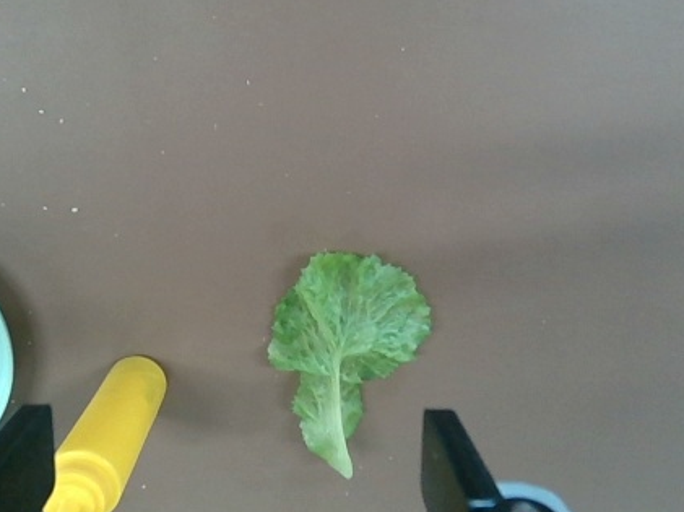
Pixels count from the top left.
Q: In this picture, the green lettuce leaf is left of the gripper or right?
A: right
Q: In end-effector terms, how much left/right and up/down until the tool tip points at the yellow squeeze bottle in mm?
A: left by 96 mm / down by 116 mm
Q: How far must the jaws travel forward to reach the level of the green lettuce leaf in mm?
A: about 301 mm
